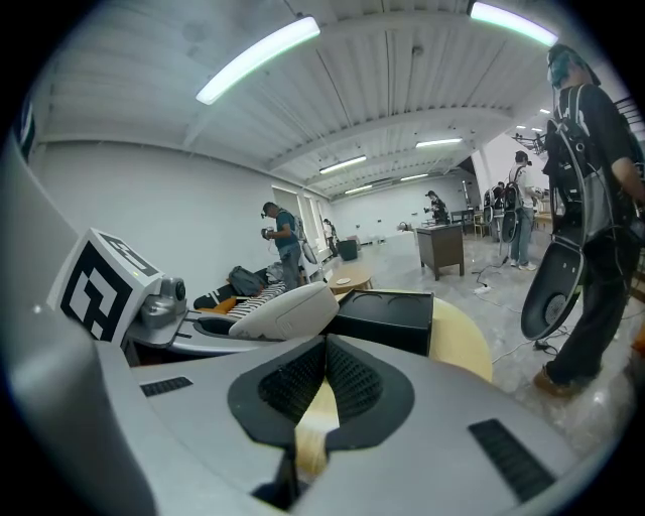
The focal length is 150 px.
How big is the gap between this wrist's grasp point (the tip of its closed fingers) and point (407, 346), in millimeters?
293

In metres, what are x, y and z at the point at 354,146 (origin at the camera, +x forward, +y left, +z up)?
(3.236, -0.722, 2.822)

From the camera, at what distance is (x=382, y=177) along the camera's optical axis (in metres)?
4.970

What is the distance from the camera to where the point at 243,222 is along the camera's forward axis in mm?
2666

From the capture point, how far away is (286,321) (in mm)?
139

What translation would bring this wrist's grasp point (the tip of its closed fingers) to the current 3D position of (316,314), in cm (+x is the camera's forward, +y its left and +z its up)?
(4.5, 0.1, -0.3)

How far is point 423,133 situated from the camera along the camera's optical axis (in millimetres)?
2762

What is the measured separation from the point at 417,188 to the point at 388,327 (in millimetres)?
6131

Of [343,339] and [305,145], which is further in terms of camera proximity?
[305,145]

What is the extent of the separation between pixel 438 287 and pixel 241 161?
13.467ft

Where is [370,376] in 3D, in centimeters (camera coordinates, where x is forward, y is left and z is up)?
(6.1, -2.1, -5.5)

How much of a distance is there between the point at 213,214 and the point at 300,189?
322.5 cm

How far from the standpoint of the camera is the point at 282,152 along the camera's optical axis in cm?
294.2

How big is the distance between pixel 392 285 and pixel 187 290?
3.071 metres

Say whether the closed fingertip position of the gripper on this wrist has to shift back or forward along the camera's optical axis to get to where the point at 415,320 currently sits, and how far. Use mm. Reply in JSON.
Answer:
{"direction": "forward", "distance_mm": 188}

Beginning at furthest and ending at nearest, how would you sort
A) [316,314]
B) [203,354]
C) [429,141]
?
[429,141] > [316,314] > [203,354]

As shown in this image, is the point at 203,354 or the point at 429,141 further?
the point at 429,141

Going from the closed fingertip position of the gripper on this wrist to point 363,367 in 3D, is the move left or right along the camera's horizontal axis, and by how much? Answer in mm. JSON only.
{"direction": "right", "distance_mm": 26}

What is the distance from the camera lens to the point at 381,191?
5.085 meters

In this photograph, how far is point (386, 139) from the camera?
304.9 centimetres

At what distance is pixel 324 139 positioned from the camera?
2.644 meters

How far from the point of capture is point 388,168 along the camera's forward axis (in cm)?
470.4

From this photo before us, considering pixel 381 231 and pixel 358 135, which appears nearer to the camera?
pixel 358 135

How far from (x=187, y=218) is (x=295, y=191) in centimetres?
330.7

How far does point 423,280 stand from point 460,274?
0.594 m

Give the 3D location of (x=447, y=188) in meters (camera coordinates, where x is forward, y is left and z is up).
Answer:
(4.504, -4.613, 2.683)

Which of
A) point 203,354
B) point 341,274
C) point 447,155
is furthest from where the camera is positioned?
point 447,155
